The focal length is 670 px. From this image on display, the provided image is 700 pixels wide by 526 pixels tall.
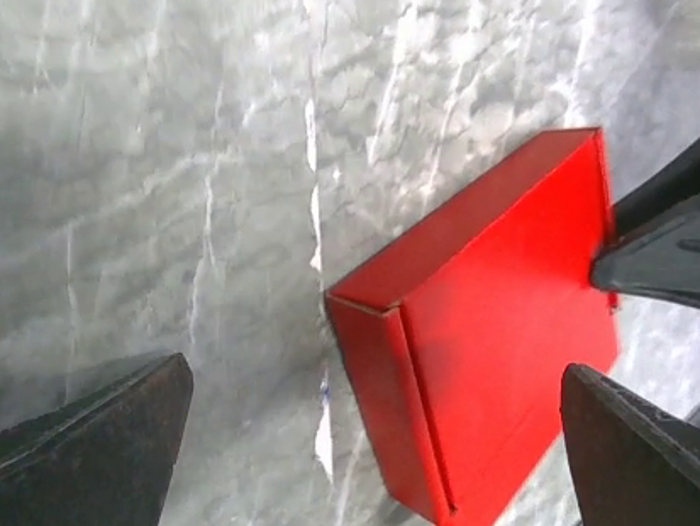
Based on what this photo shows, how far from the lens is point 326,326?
0.19m

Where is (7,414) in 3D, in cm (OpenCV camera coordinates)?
(-6.8, 3.0, 13.5)

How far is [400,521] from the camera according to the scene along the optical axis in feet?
0.75

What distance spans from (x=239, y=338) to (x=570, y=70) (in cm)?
18.4

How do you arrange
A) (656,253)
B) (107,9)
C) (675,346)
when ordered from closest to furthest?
1. (107,9)
2. (656,253)
3. (675,346)

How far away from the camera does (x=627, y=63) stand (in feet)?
1.01

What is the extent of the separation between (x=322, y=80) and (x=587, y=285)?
13.8 centimetres

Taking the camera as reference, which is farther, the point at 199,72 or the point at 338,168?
the point at 338,168

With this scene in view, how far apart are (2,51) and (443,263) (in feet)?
0.38

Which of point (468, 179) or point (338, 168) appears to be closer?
point (338, 168)

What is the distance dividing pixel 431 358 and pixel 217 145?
0.268 feet

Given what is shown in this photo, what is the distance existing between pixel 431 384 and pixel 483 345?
2.7 cm

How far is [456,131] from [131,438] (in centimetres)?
14.8

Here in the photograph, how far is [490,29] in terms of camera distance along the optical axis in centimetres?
23.0

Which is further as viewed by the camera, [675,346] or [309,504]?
[675,346]

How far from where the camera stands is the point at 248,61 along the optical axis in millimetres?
164

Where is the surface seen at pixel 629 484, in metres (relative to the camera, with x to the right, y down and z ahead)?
(0.043, 0.034, 0.098)

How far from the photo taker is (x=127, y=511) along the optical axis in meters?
0.12

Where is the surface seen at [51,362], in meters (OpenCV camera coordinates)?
(-0.061, 0.020, 0.139)

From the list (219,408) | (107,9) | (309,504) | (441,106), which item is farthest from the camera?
(441,106)

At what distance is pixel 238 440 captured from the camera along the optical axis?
0.574ft

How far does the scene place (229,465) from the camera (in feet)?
0.57

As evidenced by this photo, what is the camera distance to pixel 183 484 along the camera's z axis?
165 millimetres
